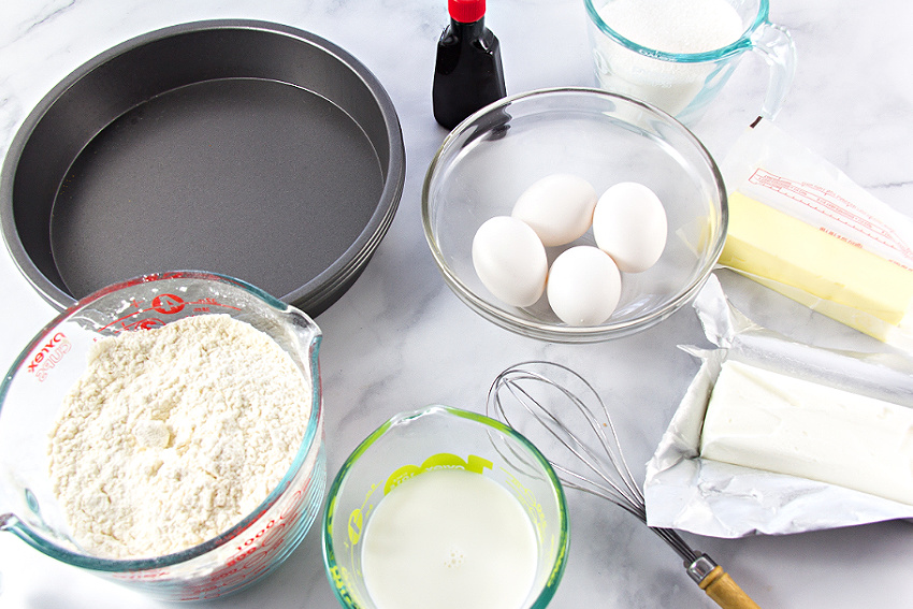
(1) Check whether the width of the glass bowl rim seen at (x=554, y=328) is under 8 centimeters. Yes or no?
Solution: No.
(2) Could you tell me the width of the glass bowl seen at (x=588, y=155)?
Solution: 18.5 centimeters.
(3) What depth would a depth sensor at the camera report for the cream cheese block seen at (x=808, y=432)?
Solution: 52.3 centimeters.
